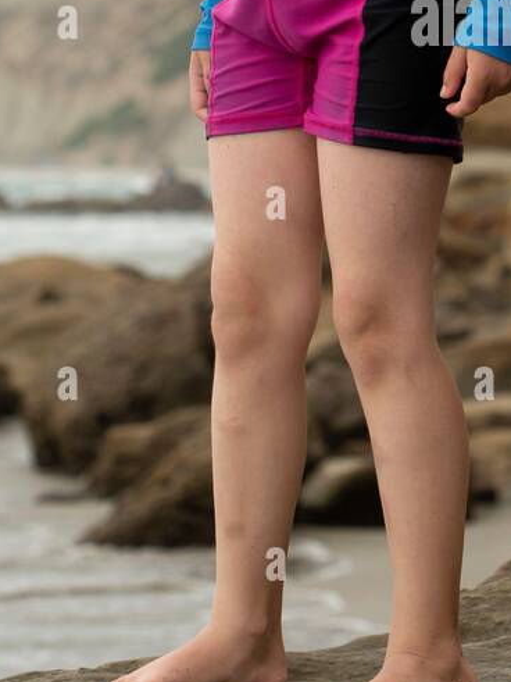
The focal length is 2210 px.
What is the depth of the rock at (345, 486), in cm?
764.5
